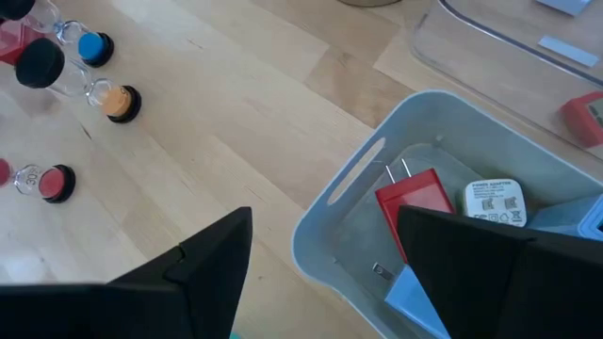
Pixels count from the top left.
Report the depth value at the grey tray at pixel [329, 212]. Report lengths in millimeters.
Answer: 214 millimeters
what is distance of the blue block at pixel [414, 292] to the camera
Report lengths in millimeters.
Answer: 189 millimeters
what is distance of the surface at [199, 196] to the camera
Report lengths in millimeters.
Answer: 305 millimeters
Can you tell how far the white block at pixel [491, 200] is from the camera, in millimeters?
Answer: 192 millimeters
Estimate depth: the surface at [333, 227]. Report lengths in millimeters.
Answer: 245 millimeters
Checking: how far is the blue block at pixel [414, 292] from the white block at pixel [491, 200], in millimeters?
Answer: 76 millimeters
